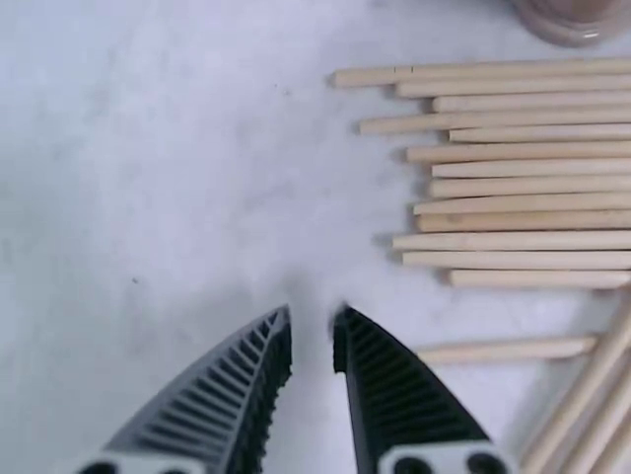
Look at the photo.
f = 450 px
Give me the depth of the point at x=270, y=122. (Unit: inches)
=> about 5.4 in
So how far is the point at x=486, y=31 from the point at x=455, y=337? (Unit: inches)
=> about 3.6 in
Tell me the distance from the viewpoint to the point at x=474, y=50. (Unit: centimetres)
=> about 13.7 cm
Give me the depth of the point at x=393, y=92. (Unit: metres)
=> about 0.137 m
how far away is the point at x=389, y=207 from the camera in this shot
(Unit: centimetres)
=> about 13.4 cm
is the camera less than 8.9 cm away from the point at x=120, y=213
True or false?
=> false
